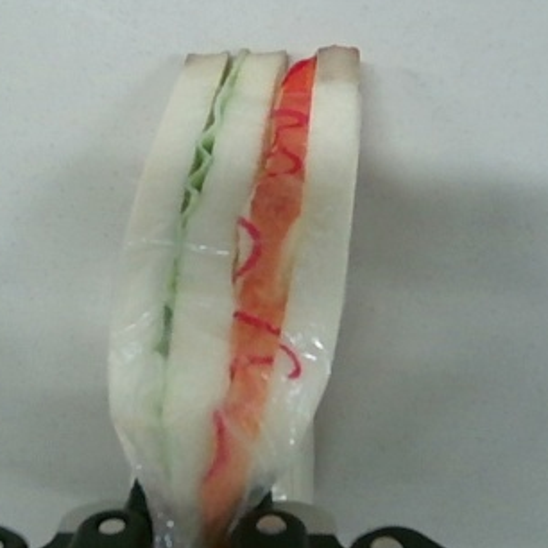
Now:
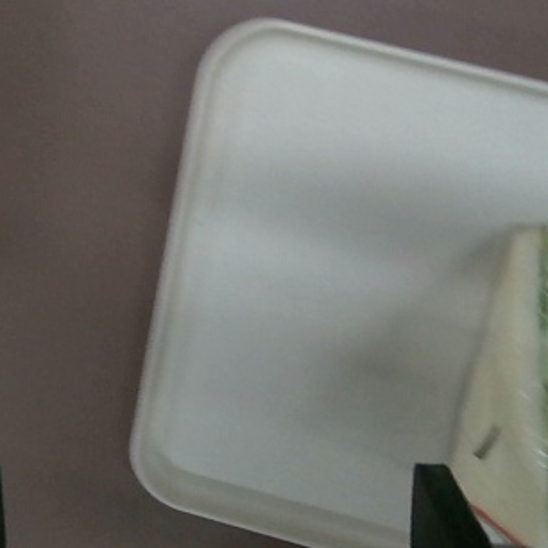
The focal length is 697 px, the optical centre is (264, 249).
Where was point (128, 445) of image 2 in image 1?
out of view
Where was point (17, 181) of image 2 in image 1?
out of view
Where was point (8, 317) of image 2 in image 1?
out of view
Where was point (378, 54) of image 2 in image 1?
out of view
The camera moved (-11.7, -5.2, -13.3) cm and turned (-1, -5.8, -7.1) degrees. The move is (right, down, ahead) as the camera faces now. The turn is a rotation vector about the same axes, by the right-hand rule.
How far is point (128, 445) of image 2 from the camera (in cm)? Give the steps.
Same point in image 1: out of view, so can't triangulate
Estimated depth ≈ 39.3 cm
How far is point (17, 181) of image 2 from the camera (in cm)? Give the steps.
Same point in image 1: out of view, so can't triangulate
Estimated depth ≈ 35.6 cm
